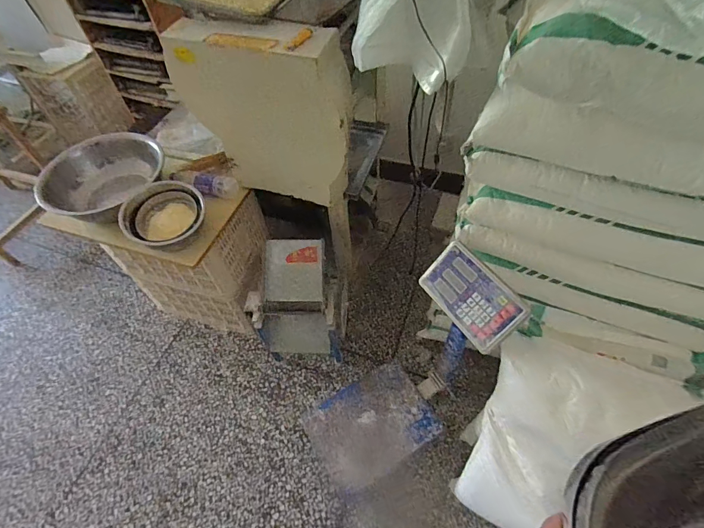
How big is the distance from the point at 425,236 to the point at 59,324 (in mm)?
1764

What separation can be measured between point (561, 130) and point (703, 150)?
0.706ft

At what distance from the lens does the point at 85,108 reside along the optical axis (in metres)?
2.236

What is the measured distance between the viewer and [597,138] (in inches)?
25.79

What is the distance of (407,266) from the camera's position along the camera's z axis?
175.3 centimetres

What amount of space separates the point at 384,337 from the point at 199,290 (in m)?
0.772

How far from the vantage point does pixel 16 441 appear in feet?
4.635

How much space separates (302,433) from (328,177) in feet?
3.050

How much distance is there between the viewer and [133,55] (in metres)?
1.853

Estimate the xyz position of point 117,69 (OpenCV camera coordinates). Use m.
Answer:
(-1.234, -1.024, 1.952)

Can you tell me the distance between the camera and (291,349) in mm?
1437

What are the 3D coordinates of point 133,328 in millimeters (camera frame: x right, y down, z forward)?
(-975, 289, 1656)

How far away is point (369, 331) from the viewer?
1.597 m

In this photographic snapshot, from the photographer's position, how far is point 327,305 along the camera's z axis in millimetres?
1291

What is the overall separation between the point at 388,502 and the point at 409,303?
77.7 centimetres

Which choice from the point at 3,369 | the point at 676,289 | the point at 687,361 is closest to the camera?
the point at 676,289

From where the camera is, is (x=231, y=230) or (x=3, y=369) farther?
(x=3, y=369)

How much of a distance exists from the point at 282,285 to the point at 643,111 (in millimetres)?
1036

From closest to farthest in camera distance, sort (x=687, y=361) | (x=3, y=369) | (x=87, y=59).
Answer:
1. (x=687, y=361)
2. (x=3, y=369)
3. (x=87, y=59)

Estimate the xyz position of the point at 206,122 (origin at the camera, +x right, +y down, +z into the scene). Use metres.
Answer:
(-0.421, -0.409, 1.078)

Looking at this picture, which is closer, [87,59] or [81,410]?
[81,410]

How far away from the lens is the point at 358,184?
1392 millimetres
